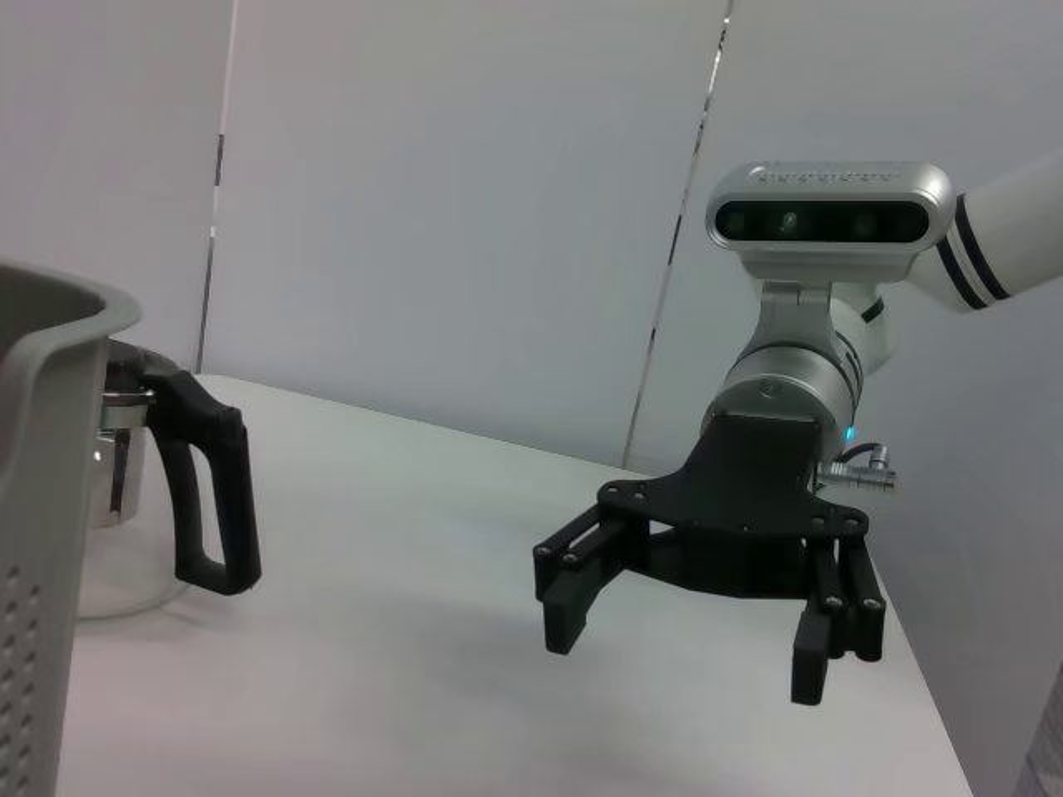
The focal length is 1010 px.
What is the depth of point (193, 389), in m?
0.479
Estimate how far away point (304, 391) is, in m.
0.901
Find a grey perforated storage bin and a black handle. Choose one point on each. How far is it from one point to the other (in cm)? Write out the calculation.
Grey perforated storage bin: pixel (35, 540), depth ≈ 27.0 cm
Black handle: pixel (186, 415), depth ≈ 46.8 cm
Gap across the image ≈ 4.0 cm
Depth gap = 46.8 − 27.0 = 19.8 cm
Total distance = √(gap across the image² + depth gap²) = √(4.0² + 19.8²) = 20.2 cm
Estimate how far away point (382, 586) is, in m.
0.574
